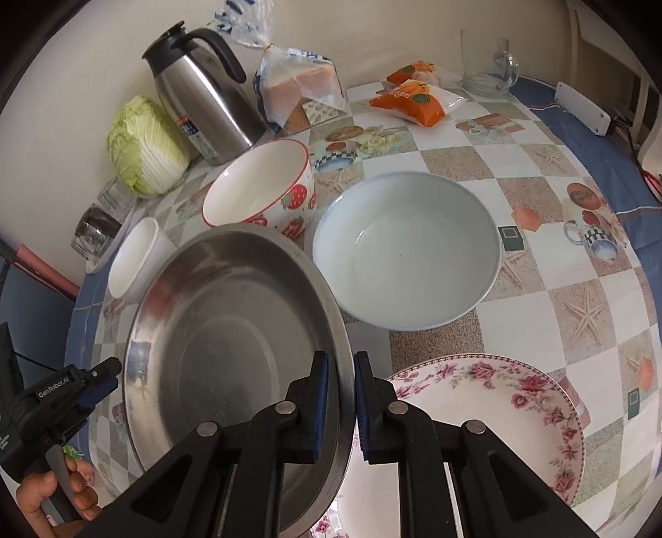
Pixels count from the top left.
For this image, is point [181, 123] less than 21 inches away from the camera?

yes

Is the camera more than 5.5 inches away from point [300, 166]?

yes

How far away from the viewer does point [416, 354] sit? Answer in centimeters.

16

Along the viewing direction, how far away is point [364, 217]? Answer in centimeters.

18

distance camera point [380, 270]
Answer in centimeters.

18

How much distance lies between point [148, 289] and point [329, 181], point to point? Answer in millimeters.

213

